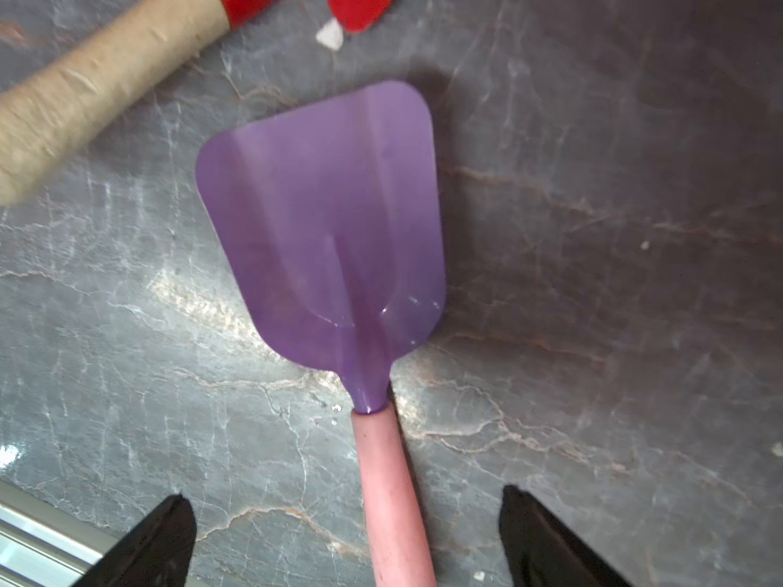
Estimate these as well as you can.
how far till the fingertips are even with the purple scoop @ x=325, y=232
Something like 2.4 in.
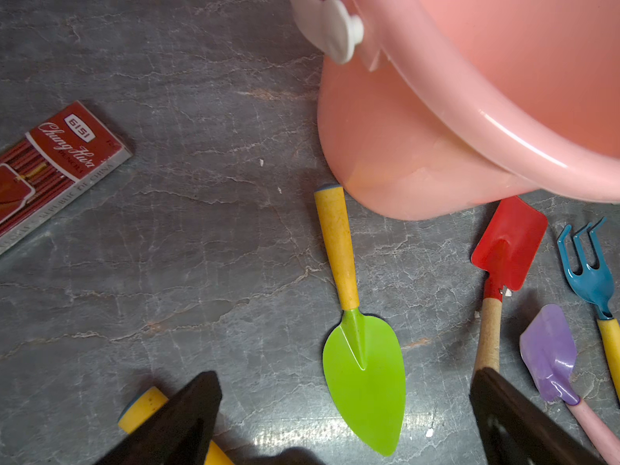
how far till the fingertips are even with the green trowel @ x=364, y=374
Something like 3.7 in.
